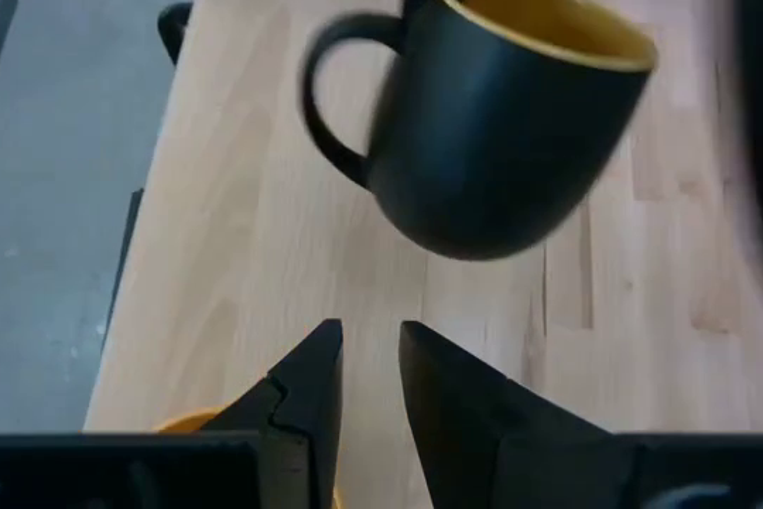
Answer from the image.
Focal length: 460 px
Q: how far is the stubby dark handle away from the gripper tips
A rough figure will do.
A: The stubby dark handle lies roughly 13cm from the fingertips.
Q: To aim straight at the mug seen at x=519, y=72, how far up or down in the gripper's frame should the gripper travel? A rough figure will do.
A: In the wrist view, the vertical jog that puts the tool tip in line with the mug seen at x=519, y=72 is 6cm up.
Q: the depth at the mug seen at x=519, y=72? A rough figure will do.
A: Looking through the camera, the mug seen at x=519, y=72 is about 15cm away.
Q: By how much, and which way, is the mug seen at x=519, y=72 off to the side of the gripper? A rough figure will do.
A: The side-to-side move that centers the gripper on the mug seen at x=519, y=72 is 5cm right.
